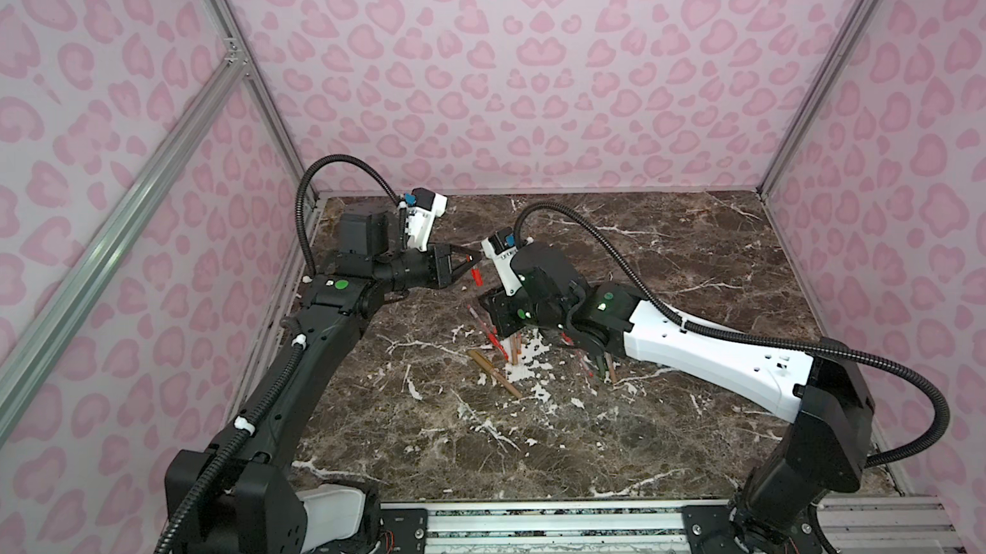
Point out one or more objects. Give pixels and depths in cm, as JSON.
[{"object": "gold pen", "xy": [483, 362], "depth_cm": 93.2}, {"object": "aluminium base rail", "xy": [923, 528], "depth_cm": 76.6}, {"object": "aluminium frame diagonal", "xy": [186, 128], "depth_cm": 78.7}]
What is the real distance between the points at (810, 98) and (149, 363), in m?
1.345
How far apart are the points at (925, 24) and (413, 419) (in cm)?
111.0
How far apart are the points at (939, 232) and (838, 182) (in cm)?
25.5
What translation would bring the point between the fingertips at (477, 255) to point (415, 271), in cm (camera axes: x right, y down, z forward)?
-8.1, 1.9, -9.3
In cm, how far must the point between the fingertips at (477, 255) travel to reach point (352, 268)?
21.3
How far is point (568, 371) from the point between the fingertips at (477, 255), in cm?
32.5
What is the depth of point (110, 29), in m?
0.680
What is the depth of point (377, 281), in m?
0.609
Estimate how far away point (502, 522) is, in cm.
77.2
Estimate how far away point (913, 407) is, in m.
0.824
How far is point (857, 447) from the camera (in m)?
0.452
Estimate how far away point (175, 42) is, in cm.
79.4
